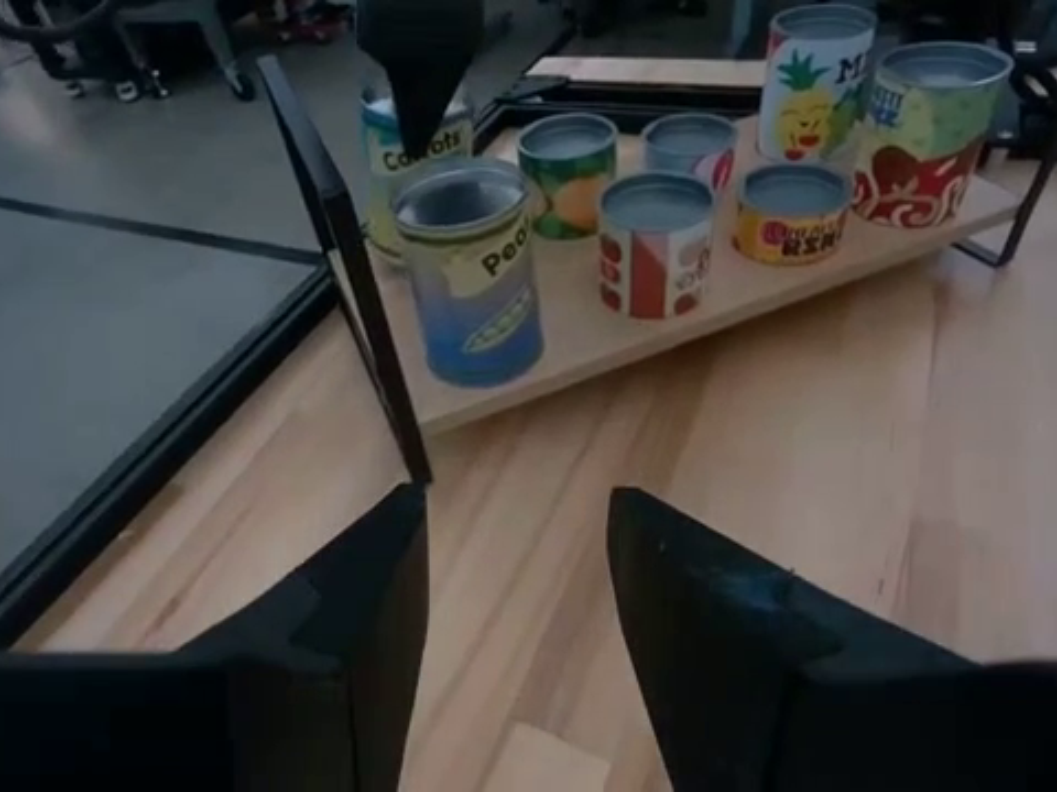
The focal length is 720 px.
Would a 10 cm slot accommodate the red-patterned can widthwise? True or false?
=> True
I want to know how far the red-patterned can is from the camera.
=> 38.2 cm.
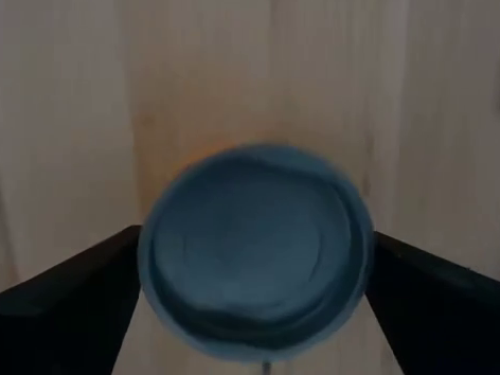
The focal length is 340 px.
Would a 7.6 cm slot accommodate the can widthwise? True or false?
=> True
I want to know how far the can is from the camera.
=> 9.5 cm.
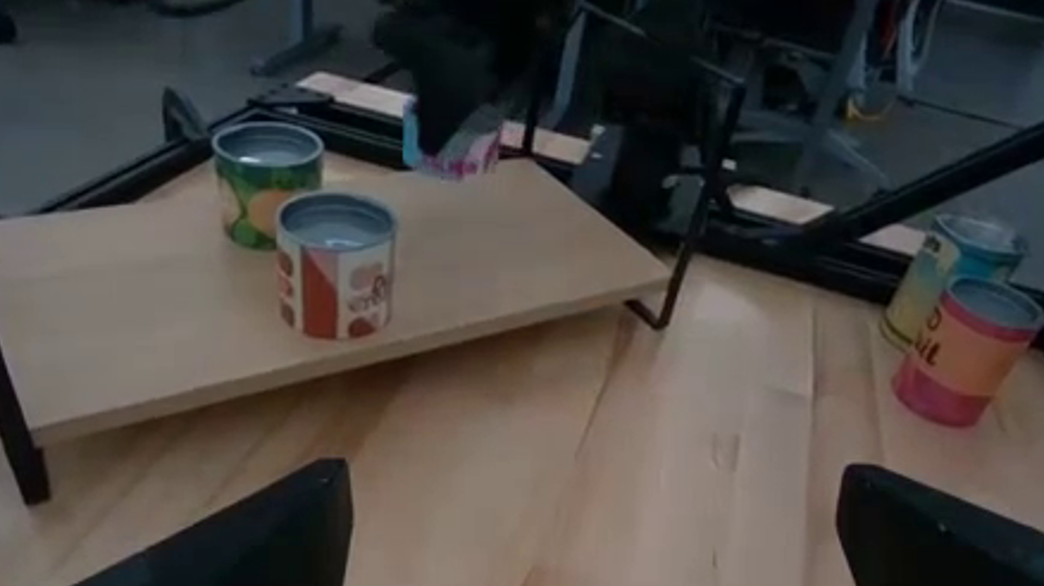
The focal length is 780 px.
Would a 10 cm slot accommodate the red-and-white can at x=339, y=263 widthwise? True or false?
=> True
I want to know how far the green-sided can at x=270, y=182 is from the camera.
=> 45.1 cm.
